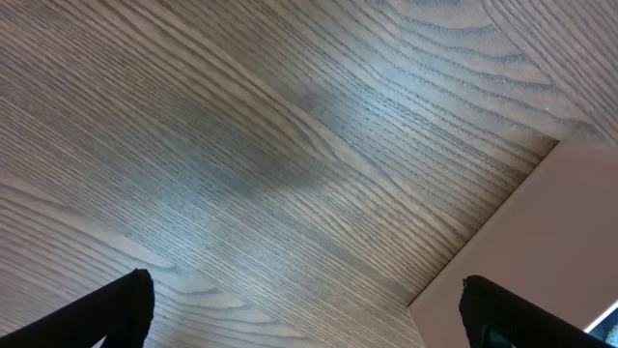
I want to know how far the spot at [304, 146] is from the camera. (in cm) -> The spot at [304, 146] sits about 22.8 cm away.
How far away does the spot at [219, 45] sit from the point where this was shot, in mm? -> Depth: 204 mm.
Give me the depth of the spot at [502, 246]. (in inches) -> The camera is 9.0 in from the spot at [502, 246].
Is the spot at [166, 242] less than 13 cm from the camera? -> no
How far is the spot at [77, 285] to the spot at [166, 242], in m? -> Estimated: 0.087 m.
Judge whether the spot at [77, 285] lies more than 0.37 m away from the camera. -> no
